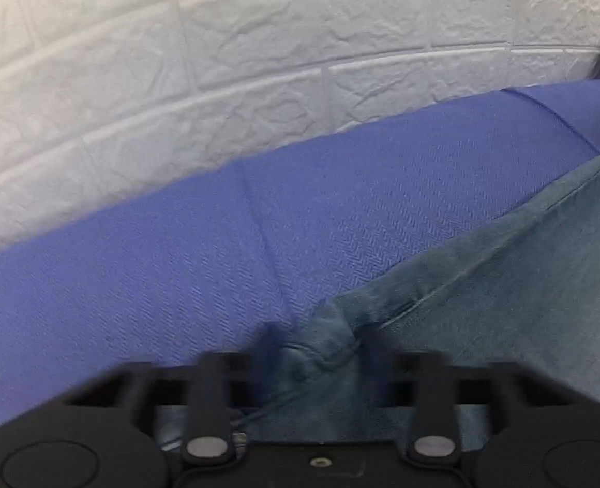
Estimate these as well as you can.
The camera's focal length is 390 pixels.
Pick the nearer of pixel x=107, y=178 and pixel x=289, y=227. Pixel x=289, y=227.
Find which of pixel x=166, y=361 and pixel x=70, y=254 lies farther from the camera. Pixel x=70, y=254.
Give me the depth of pixel x=441, y=257. A rough figure will do. 0.17 metres.
Estimate how far from the lens pixel x=537, y=313 is. A rough figure will do. 0.14 metres.
Estimate how far from the lens pixel x=360, y=217 is. A rough figure will do. 0.20 metres.
Straight-line distance, pixel x=360, y=217 to pixel x=70, y=254? A rough figure will do. 0.18 metres.
Measure how far pixel x=441, y=257 and pixel x=537, y=313 are from each other. A rough figure will do. 0.05 metres.
